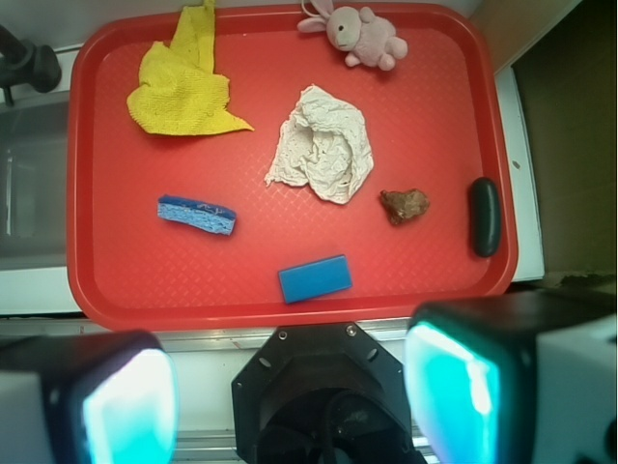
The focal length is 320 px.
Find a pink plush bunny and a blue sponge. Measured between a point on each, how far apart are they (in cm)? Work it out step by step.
Pink plush bunny: pixel (358, 34), depth ≈ 28.0 cm
Blue sponge: pixel (196, 214), depth ≈ 26.4 cm
Difference in the image plane ≈ 21.6 cm
Depth difference = 28.0 - 26.4 = 1.6 cm
Distance = √(difference in the image plane² + depth difference²) = √(21.6² + 1.6²) = 21.7 cm
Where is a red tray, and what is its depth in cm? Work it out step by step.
Position in the image: (106, 290)
Edges: (68, 177), (504, 154)
Span in pixels = √((504 - 68)² + (177 - 154)²) = 437 px
Actual span ≈ 39.9 cm
Distance = focal length × actual span / span in pixels = 320 × 39.9 / 437 = 29.2 cm
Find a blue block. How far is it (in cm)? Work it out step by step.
Position in the image: (316, 278)
Edges: (282, 288), (348, 271)
Span in pixels = √((348 - 282)² + (288 - 271)²) = 68 px
Actual span ≈ 5.8 cm
Distance = focal length × actual span / span in pixels = 320 × 5.8 / 68 = 27.3 cm
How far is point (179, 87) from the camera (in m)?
0.269
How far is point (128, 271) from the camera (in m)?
0.283
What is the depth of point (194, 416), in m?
0.275
